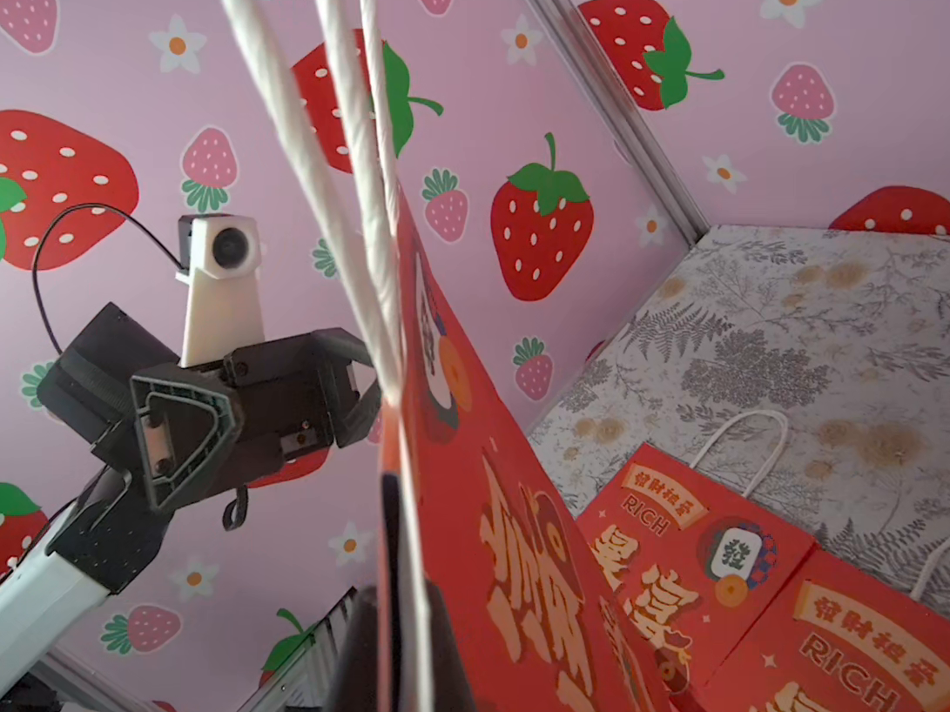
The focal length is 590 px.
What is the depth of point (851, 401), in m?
0.542
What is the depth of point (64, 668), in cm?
73.8
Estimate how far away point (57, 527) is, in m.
0.389
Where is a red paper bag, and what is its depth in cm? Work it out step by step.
Position in the image: (697, 555)
Opposite edges: (596, 496), (752, 624)
Span in pixels = √((752 − 596)² + (624 − 496)²) = 202 px
Actual span ≈ 19.1 cm
Distance = focal length × actual span / span in pixels = 590 × 19.1 / 202 = 55.8 cm
